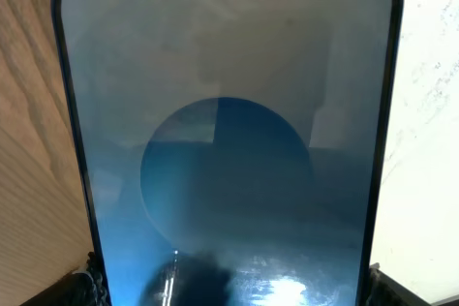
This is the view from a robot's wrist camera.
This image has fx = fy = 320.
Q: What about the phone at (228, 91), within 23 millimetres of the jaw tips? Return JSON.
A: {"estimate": false}
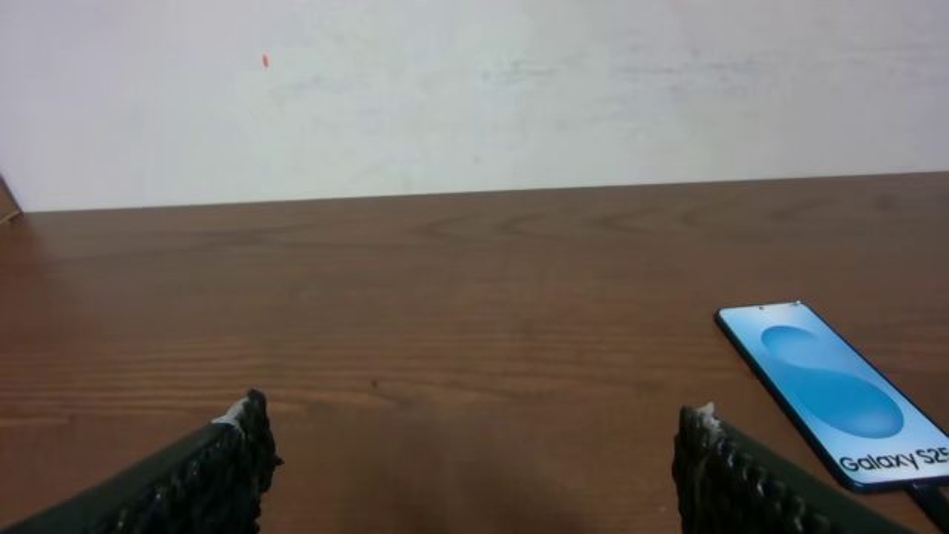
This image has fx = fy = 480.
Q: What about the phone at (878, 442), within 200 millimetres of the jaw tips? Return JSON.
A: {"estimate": false}
